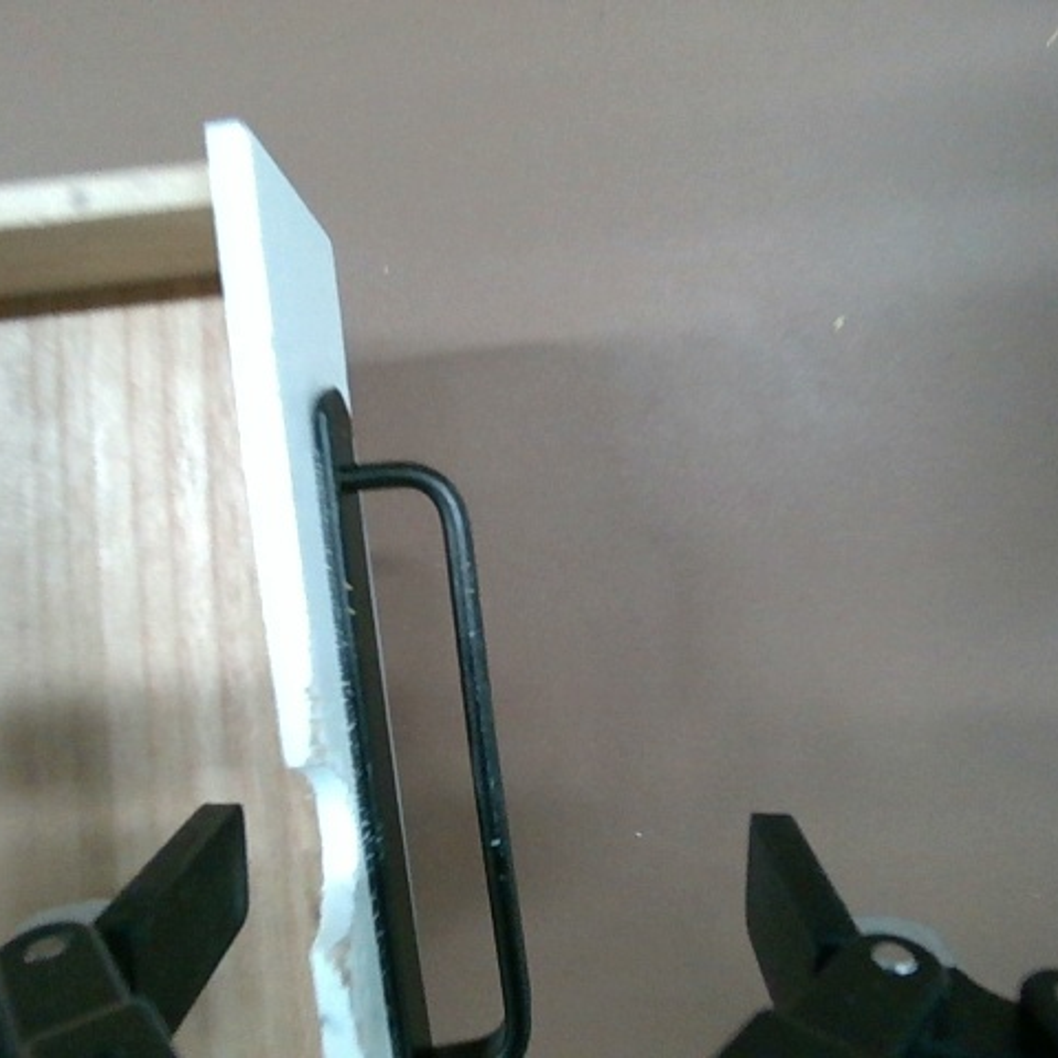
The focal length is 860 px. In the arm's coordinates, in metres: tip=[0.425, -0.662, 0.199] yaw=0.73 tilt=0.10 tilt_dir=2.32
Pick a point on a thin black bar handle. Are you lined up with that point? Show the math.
Thin black bar handle: pixel (512, 986)
Going straight down, the gripper lands at: (500, 848)
Offset right in the image ≈ 0.002 m
Offset up in the image ≈ -0.030 m
Image right, in the arm's axes = (cos(yaw), sin(yaw)) = (cos(0.73), sin(0.73)) = (0.745, 0.667)
Image up, in the arm's axes = (-sin(yaw), cos(yaw)) = (-0.667, 0.745)
Move = offset right × image right + offset up × image up = 0.002 × (0.745, 0.667) + (-0.030) × (-0.667, 0.745) = (0.021, -0.021) m
Target = tip + move = (0.425, -0.662) + (0.021, -0.021) = (0.446, -0.683) m
Distance to move = √(0.021² + (-0.021)²) = 0.030 m
Lined up (within 0.02 m)? 0.030 ≥ 0.02, so no
